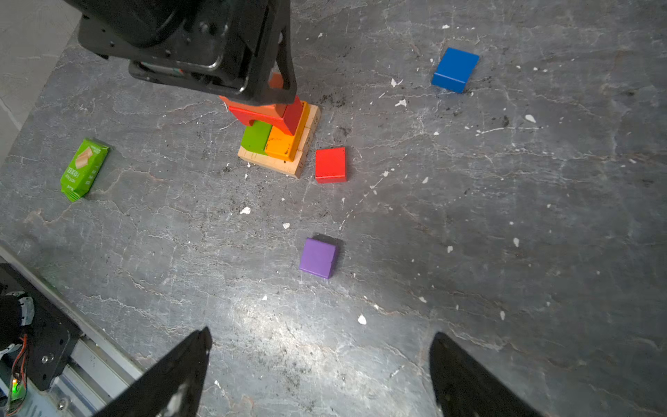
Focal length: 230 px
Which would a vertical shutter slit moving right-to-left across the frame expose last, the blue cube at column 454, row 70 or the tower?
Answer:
The tower.
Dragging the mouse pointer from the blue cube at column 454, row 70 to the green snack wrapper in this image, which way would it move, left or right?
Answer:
Left.
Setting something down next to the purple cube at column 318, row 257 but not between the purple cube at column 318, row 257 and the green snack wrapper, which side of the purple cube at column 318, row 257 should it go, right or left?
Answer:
Right.
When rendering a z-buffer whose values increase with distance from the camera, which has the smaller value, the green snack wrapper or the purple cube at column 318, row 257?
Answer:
The purple cube.
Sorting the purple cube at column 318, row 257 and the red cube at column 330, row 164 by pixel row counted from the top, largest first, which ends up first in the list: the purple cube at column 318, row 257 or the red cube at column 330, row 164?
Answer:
The purple cube.
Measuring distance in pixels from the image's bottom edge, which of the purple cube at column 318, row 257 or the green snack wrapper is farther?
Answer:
The green snack wrapper.
